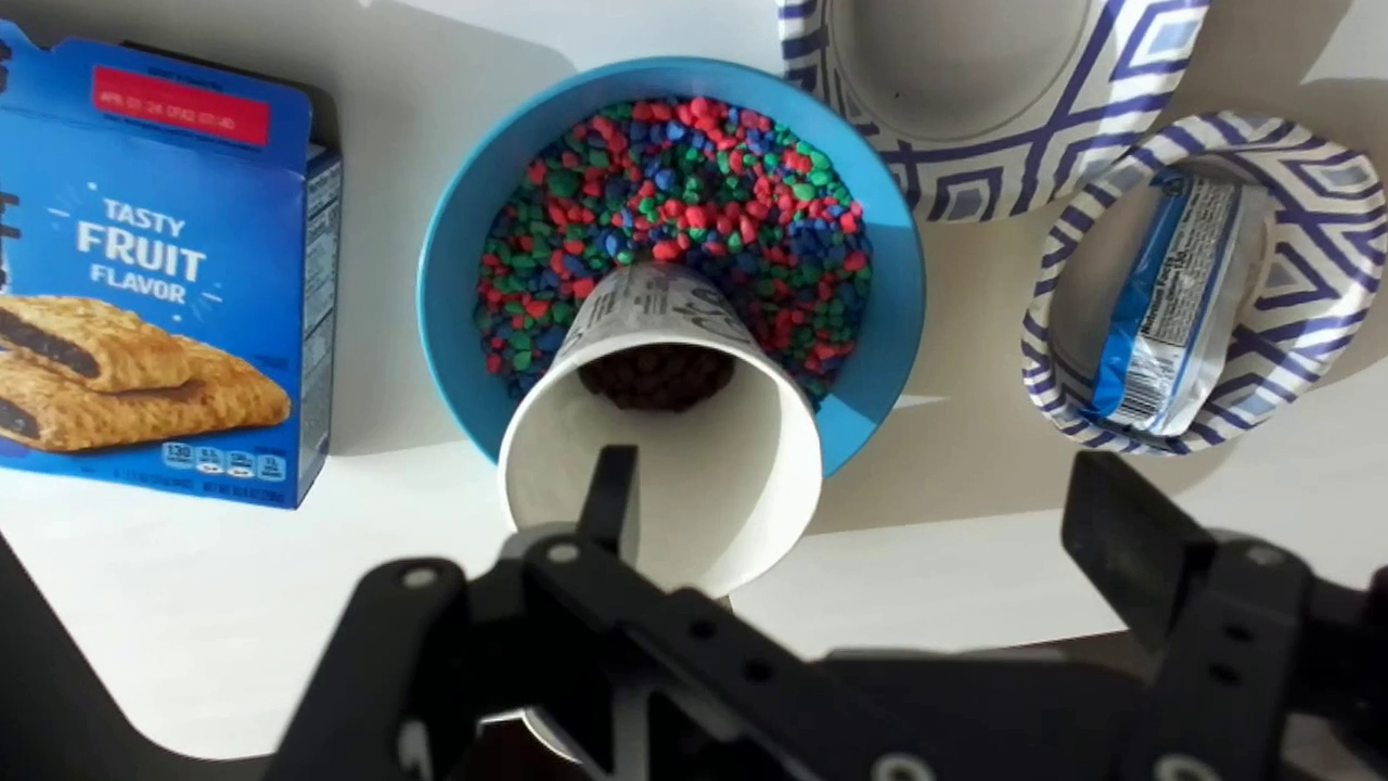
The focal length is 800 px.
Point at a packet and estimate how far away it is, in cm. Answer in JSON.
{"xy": [1183, 291], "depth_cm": 33.0}
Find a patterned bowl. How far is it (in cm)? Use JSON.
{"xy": [1303, 312], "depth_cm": 34.5}
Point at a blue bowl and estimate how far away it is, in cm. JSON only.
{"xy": [653, 77], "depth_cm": 24.7}
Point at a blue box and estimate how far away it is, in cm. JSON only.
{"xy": [170, 188], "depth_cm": 26.5}
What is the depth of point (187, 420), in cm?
30.5
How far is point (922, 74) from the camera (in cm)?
30.6
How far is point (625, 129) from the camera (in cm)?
27.3
